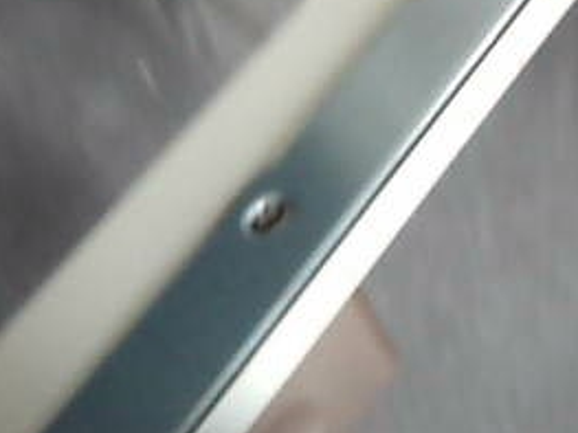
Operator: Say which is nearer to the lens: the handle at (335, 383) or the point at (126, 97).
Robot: the handle at (335, 383)
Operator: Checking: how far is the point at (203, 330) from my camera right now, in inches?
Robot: around 4.6 in
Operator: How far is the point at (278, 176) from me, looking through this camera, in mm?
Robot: around 132 mm
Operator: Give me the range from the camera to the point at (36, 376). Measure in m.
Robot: around 0.131 m
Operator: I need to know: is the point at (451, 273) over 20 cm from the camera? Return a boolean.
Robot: true
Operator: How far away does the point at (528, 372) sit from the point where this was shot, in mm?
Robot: around 275 mm
